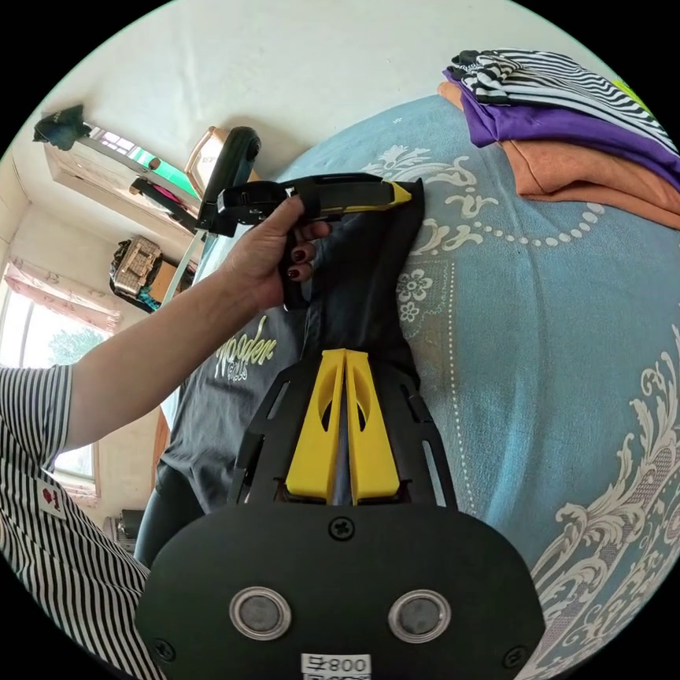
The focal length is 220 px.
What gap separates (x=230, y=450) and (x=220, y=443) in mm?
46

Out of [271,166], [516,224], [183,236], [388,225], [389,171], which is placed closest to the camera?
[516,224]

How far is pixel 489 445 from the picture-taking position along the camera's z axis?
0.402 feet

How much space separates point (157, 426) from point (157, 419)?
113 millimetres

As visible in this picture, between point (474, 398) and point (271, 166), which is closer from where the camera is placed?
point (474, 398)

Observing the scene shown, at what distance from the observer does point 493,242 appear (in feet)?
0.564

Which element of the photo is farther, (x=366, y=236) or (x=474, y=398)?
(x=366, y=236)

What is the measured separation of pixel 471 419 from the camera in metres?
0.138

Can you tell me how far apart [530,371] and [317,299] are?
22.5cm

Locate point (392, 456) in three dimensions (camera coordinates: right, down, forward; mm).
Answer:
(17, 38, 65)

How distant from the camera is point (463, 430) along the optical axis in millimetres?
138

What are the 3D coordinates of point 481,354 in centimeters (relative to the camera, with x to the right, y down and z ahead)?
(11.0, 1.0, 15.0)

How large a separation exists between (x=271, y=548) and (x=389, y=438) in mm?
51

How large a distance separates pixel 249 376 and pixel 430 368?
10.54 inches

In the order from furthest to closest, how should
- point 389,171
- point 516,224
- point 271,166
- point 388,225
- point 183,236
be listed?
point 183,236 > point 271,166 > point 389,171 > point 388,225 > point 516,224

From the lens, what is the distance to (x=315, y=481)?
0.057 metres

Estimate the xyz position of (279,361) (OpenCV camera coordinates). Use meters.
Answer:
(-0.083, 0.028, 0.290)

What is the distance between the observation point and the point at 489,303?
6.25 inches

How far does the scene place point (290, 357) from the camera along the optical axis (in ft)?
0.901

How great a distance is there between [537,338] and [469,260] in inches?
3.82

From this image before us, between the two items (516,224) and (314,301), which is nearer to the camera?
(516,224)

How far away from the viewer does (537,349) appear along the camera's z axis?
0.403 feet

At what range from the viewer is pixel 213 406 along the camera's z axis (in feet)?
1.225
